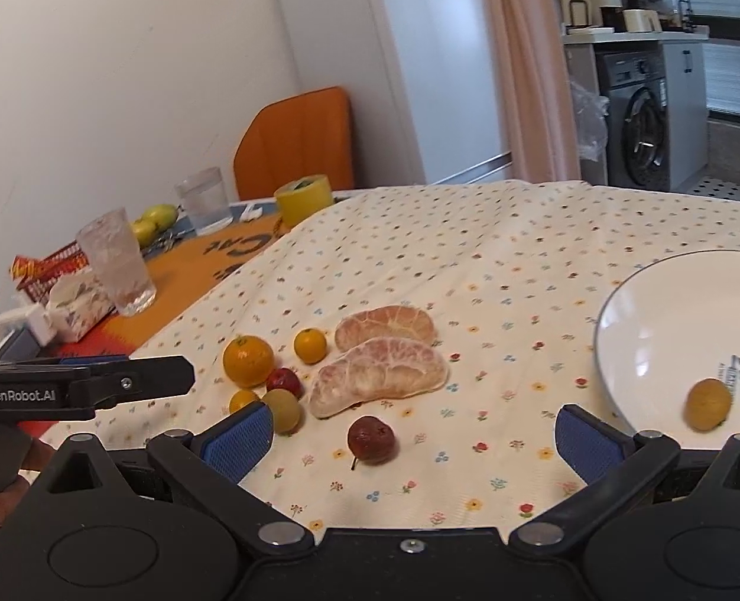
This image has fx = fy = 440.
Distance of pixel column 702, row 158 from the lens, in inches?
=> ~74.8 in
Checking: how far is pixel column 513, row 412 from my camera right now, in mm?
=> ~229 mm
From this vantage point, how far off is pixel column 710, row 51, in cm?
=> ~166.9 cm
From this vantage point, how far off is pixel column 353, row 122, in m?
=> ~1.165 m
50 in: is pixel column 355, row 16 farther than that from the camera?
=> no
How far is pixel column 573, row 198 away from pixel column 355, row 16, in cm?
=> ~80.6 cm
